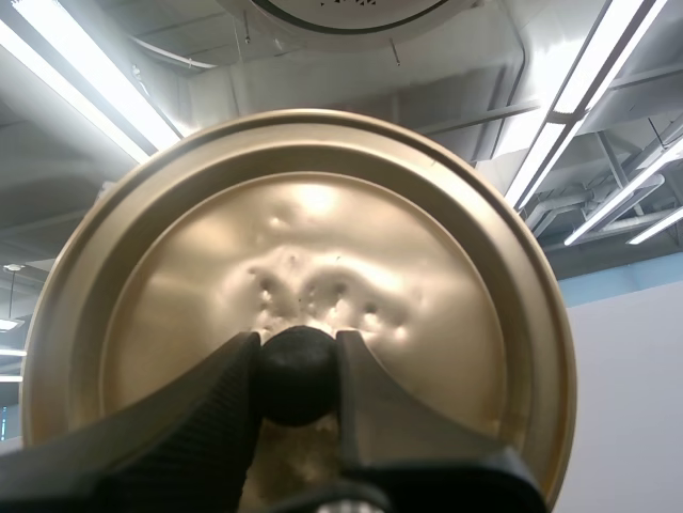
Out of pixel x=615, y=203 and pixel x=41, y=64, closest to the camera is pixel x=41, y=64.
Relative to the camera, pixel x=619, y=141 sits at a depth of 3.25m.
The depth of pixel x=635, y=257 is 4.42m.
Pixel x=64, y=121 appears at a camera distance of 1.86m.
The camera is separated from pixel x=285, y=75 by 1.93m.
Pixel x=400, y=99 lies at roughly 2.00m from the camera.
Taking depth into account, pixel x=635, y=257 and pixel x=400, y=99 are 3.80m apart.
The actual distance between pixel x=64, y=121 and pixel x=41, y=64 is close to 0.71m.
